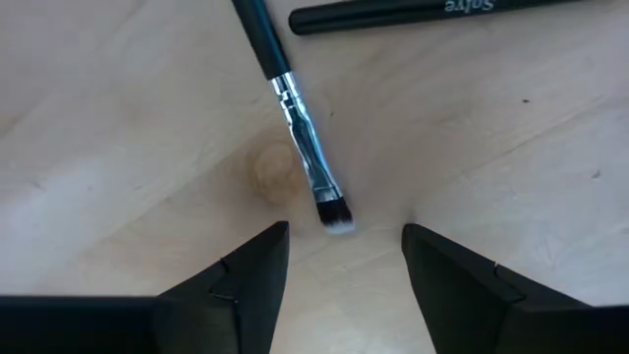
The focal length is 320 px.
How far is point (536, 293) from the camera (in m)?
0.061
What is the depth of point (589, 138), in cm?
9.1
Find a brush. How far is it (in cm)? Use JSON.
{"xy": [335, 214], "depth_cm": 10.3}
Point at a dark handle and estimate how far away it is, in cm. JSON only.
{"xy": [257, 16], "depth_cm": 8.3}
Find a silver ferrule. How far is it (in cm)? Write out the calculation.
Pixel: (326, 191)
Edge pixels: (280, 76), (329, 199)
Size in pixels = sqrt((329 - 280)**2 + (199 - 76)**2) = 132 px
True size ~ 4.0 cm
Distance from the camera = focal length * true size / size in pixels = 320 * 4.0 / 132 = 9.7 cm
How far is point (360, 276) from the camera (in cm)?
11.2
